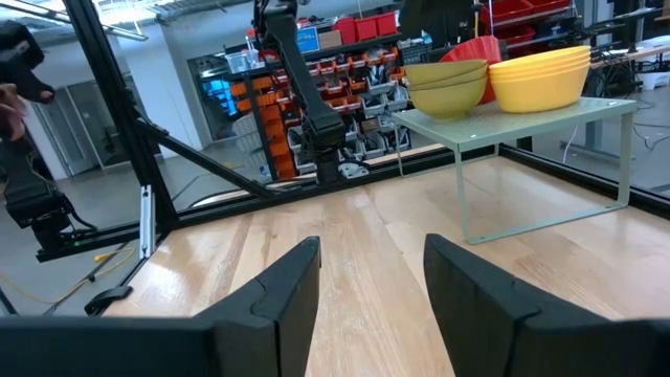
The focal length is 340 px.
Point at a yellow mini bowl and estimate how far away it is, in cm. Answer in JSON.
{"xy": [548, 59], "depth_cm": 39.4}
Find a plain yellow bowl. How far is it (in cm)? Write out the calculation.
Position in the image: (445, 103)
Edge pixels: (416, 106), (482, 95)
Size in the image = √((482 − 416)² + (106 − 95)²) = 67 px
Actual size ≈ 9.3 cm
Depth = focal length × actual size / size in the image = 340 × 9.3 / 67 = 47.2 cm
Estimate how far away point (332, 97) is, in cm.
228.5
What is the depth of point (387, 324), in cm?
33.6
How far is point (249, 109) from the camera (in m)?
2.655
